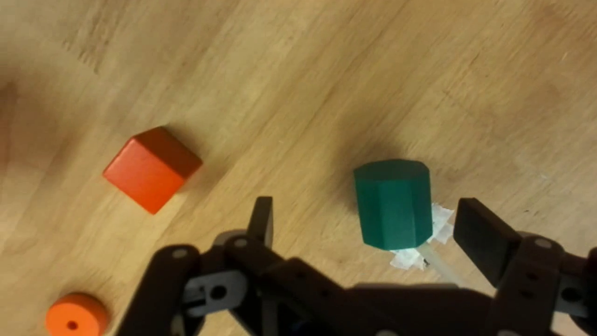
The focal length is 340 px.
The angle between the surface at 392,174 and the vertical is 2°.
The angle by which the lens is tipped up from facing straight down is 16°.
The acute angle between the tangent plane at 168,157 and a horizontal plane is 88°.
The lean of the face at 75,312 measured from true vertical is 86°.
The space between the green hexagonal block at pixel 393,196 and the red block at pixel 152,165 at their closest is 3.3 inches.
